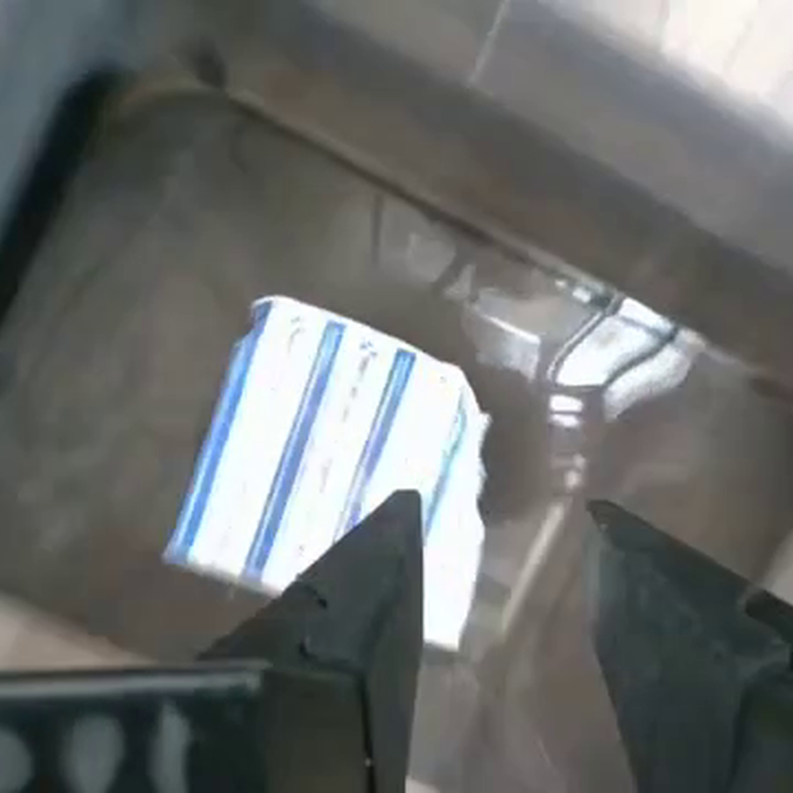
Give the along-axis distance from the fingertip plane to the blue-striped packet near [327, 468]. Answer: Something like 38 mm.
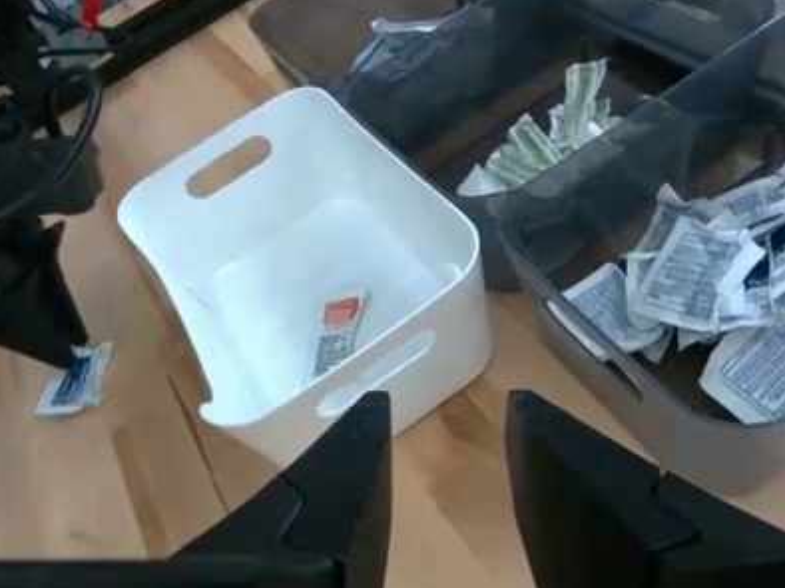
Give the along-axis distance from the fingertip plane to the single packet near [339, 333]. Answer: Something like 236 mm.
